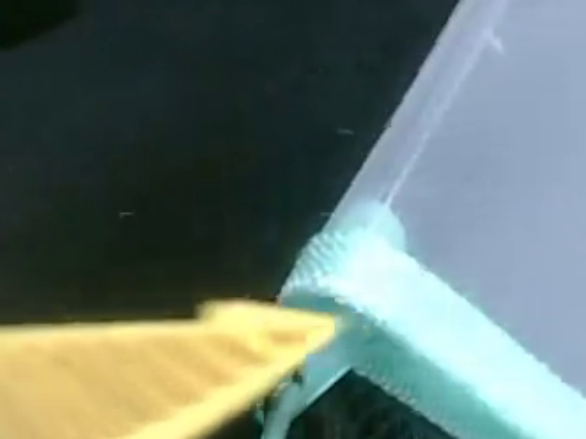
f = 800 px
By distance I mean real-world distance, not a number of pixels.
What's the spatial distance between pixel (172, 259) and pixel (75, 231)?
Answer: 0.9 in
How far from the camera would you say pixel (48, 105) is?
Answer: 7.8 in
Which is nearest the camera out of pixel (6, 16) and pixel (172, 259)?
Answer: pixel (6, 16)
At what distance from the camera does pixel (392, 165) appear?
Answer: 7.9 in
How far off is pixel (578, 338) from whoever took this picture?
Answer: 8.0 in
the depth at pixel (459, 82)?
Answer: 8.0 in
What's the distance from my viewpoint to pixel (75, 231)?
Answer: 7.7 in
